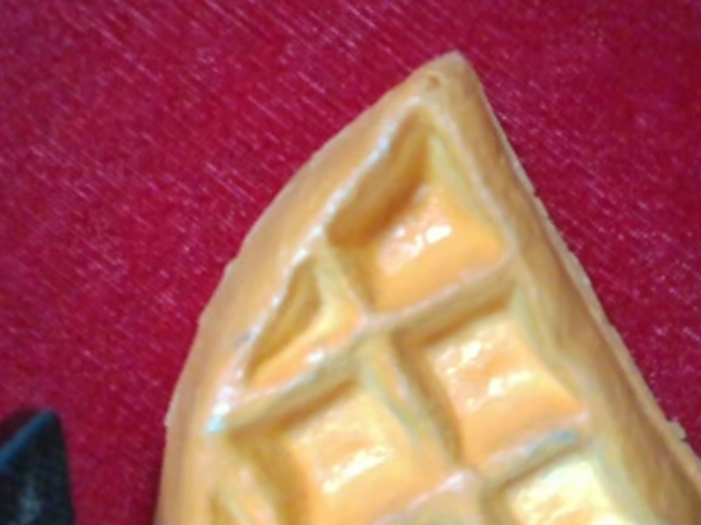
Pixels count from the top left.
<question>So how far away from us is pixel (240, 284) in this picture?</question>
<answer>12.4 cm.</answer>
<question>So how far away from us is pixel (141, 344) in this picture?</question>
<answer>15.2 cm.</answer>
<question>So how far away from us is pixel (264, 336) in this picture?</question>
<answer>11.6 cm.</answer>
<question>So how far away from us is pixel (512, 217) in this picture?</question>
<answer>11.6 cm.</answer>
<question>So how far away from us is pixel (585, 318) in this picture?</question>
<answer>12.0 cm.</answer>
